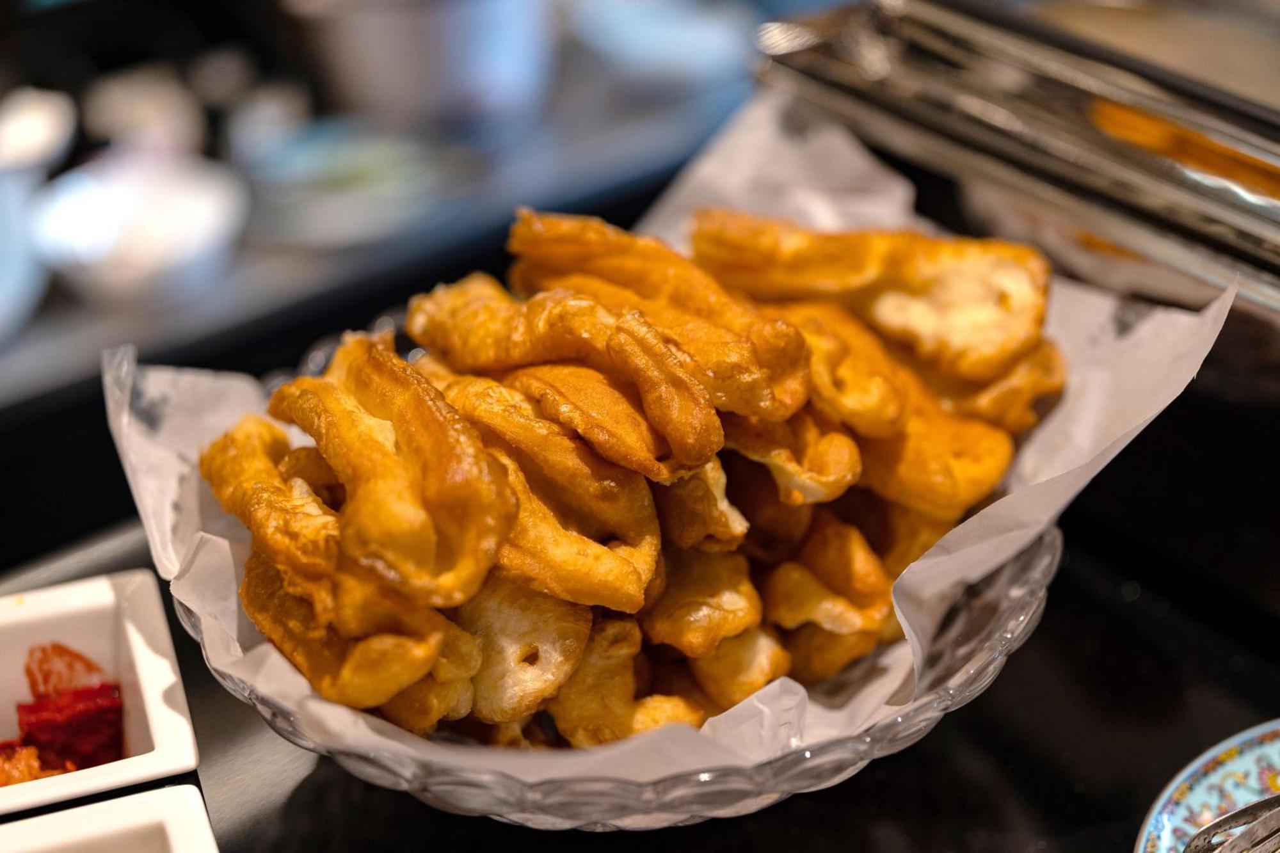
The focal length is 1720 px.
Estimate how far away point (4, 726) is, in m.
0.472
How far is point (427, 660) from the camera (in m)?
0.407
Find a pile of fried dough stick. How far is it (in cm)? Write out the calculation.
Position in the image: (636, 473)
Edge pixels: (246, 594), (1052, 345)
Size in the image = √((1052 − 246)² + (594 − 345)²) = 844 px
Actual size ≈ 22.6 cm
Depth = focal length × actual size / size in the image = 1720 × 22.6 / 844 = 46.1 cm
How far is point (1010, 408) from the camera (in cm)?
51.7
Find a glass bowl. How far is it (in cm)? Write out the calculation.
Position in the image: (705, 791)
Edge pixels: (238, 695), (993, 676)
Size in the image = √((993 − 238)² + (695 − 676)²) = 755 px
Actual size ≈ 18.7 cm
Depth = focal length × actual size / size in the image = 1720 × 18.7 / 755 = 42.6 cm
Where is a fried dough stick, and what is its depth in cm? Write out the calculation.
Position in the image: (893, 285)
Edge pixels: (694, 236), (1042, 320)
Size in the image = √((1042 − 694)² + (320 − 236)²) = 358 px
Actual size ≈ 11.0 cm
Depth = focal length × actual size / size in the image = 1720 × 11.0 / 358 = 52.8 cm
